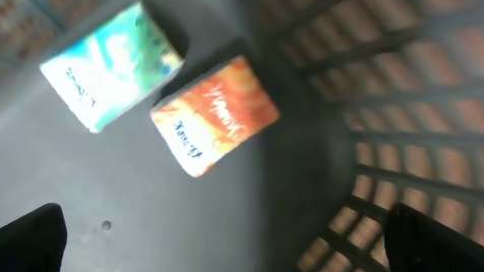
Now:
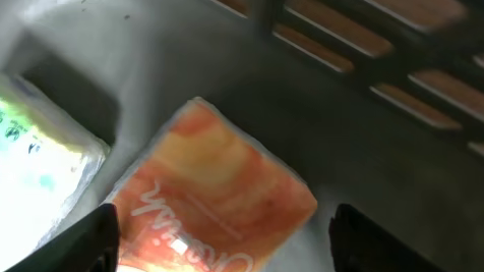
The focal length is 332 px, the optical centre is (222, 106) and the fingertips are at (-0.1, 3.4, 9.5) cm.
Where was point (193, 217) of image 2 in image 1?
[231, 103]
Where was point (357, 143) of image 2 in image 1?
[294, 102]
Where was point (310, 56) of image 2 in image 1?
[289, 56]
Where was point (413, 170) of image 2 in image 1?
[314, 121]
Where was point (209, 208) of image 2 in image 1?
[238, 101]
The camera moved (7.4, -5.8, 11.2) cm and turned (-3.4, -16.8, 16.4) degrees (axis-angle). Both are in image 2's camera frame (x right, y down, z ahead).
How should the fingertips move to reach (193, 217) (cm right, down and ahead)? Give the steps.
Match in image 1: (231, 103)
Lens distortion: small
With the camera's turn undone = (231, 103) rotated by (3.4, 16.8, -16.4) degrees = (327, 66)
Parallax in y = 66 - 217 = -151 px
Pixels from centre = 66 - 106 = -40 px
Depth = (focal length * move down - pixels from centre * move ahead) / parallax = (332 * (-5.8) - (-40) * 11.2) / (-151) = (-1925.6 - (-448)) / (-151) = -1477.6 / (-151) = 9.8 cm
Right of the camera = (x - centre x) * depth / focal length = (193 - 222) * 9.8 / 332 = -0.9 cm
Down from the camera = (y - centre y) * depth / focal length = (217 - 106) * 9.8 / 332 = 3.3 cm
From the fingertips = (right, down, depth) - fingertips = (-0.9, 3.3, 9.8) - (-0.1, 3.4, 9.5) = (-0.8, -0.1, 0.3) cm
If I closed now, would that point be between the fingertips? yes
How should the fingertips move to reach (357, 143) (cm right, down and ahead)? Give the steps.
Match in image 1: (294, 102)
Lens distortion: small
With the camera's turn undone = (294, 102) rotated by (3.4, 16.8, -16.4) degrees = (398, 43)
Parallax in y = 43 - 143 = -100 px
Pixels from centre = 43 - 106 = -63 px
Depth = (focal length * move down - pixels from centre * move ahead) / parallax = (332 * (-5.8) - (-63) * 11.2) / (-100) = (-1925.6 - (-705.6)) / (-100) = -1220 / (-100) = 12.2 cm
Right of the camera = (x - centre x) * depth / focal length = (357 - 222) * 12.2 / 332 = 5.0 cm
Down from the camera = (y - centre y) * depth / focal length = (143 - 106) * 12.2 / 332 = 1.4 cm
From the fingertips = (right, down, depth) - fingertips = (5.0, 1.4, 12.2) - (-0.1, 3.4, 9.5) = (5.1, -2.0, 2.7) cm
If I closed now, would that point be between the fingertips? no
